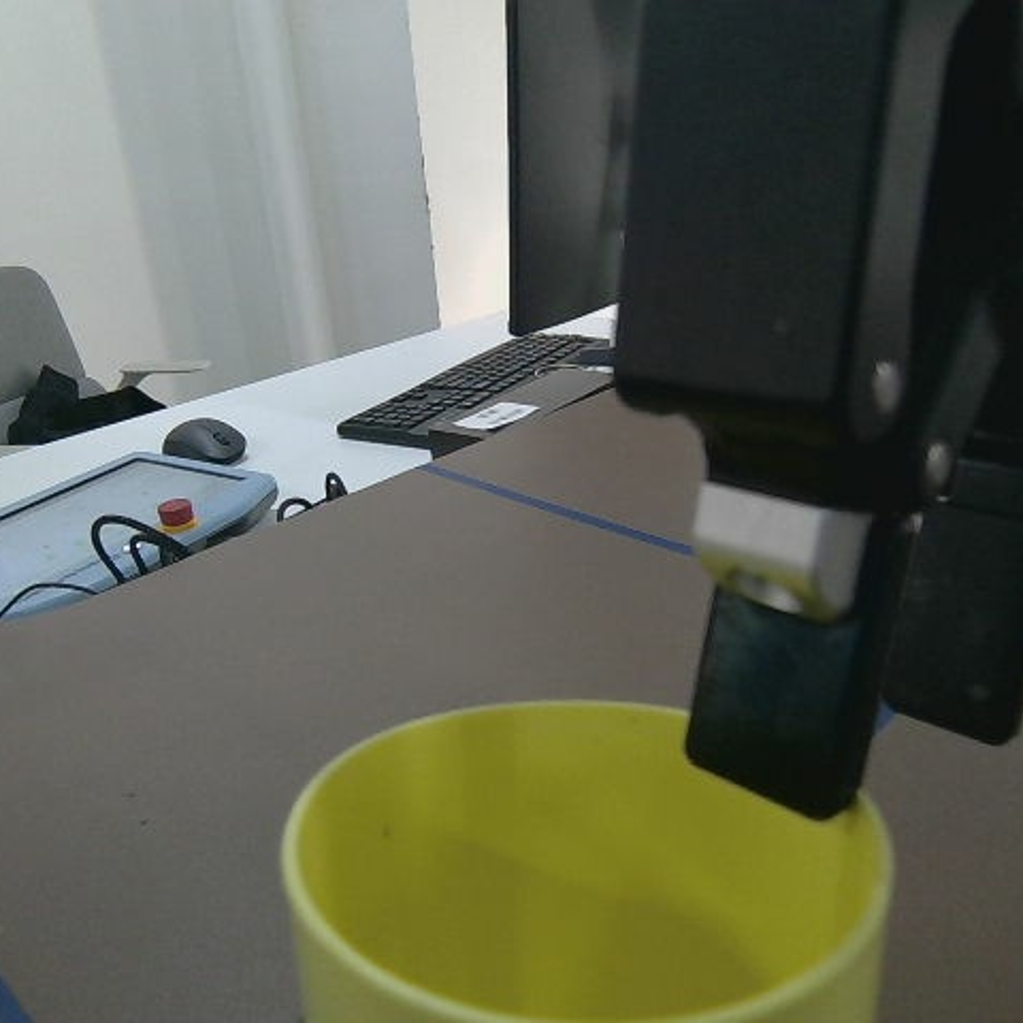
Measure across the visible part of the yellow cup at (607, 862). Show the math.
Physical span ~ 7.2 cm
Edge pixels: (282, 862), (891, 862)
Span in the image = 891 - 282 = 609 px
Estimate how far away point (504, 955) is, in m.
0.151
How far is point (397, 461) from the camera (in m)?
1.043
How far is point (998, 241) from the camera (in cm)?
11.5
